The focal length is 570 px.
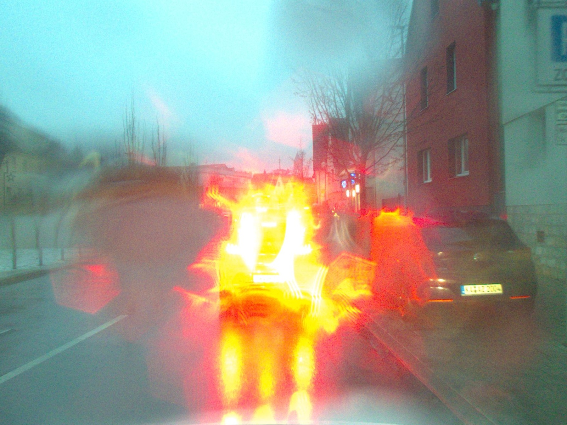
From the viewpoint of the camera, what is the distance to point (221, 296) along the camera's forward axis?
30.5ft

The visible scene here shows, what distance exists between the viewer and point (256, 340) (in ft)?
30.5

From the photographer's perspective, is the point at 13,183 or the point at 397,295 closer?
the point at 397,295

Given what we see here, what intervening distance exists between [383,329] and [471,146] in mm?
10224

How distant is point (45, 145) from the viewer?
61.3 m

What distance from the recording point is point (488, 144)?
15330mm

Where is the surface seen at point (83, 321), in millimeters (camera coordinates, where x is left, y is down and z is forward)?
(2851, 1480, 8121)

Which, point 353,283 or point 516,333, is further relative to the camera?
point 353,283

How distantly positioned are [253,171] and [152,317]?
2.74m

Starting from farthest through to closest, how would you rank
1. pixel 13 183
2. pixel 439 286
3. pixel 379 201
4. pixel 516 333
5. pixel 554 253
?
pixel 13 183
pixel 379 201
pixel 554 253
pixel 439 286
pixel 516 333

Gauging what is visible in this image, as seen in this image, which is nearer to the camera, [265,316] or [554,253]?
[265,316]

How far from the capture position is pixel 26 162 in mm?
53173

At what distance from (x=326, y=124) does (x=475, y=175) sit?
4838 mm

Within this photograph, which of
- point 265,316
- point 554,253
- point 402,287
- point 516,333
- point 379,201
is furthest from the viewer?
point 379,201

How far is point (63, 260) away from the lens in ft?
56.8

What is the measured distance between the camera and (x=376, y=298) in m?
10.3

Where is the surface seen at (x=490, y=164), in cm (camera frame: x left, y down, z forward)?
(-547, -122, 1525)

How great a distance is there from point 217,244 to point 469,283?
406 centimetres

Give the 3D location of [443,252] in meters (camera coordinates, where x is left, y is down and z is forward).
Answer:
(-2.07, 0.49, 7.45)

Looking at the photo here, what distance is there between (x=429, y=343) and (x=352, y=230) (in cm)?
2739

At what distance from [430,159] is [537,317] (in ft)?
47.5

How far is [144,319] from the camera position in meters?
8.32

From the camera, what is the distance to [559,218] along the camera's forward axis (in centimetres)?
1152
